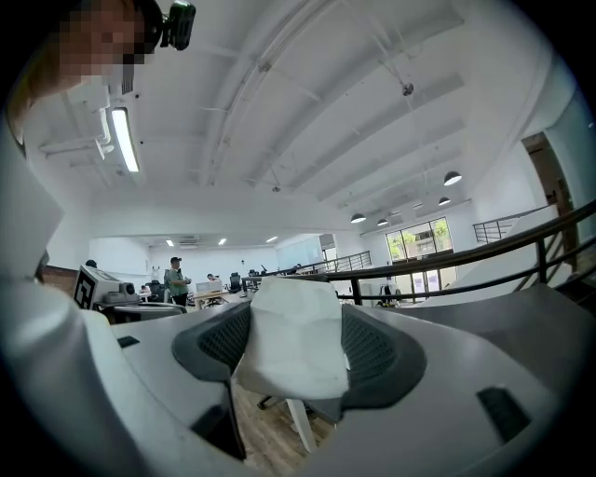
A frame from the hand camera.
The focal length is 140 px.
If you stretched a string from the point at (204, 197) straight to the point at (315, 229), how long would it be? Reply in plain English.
Just about 3.99 m.
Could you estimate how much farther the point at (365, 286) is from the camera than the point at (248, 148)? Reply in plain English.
By about 5.21 m.
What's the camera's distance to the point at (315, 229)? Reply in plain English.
Approximately 5.56 m.
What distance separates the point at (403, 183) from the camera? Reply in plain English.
Roughly 4.74 m from the viewpoint.
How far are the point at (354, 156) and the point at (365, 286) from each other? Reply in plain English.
7.38 m or so.
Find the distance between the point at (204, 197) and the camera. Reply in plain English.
Its depth is about 3.23 m.
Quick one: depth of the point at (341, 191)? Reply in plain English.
It's roughly 5.47 m from the lens.
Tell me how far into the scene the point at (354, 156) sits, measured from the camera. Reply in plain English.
Roughly 3.70 m.
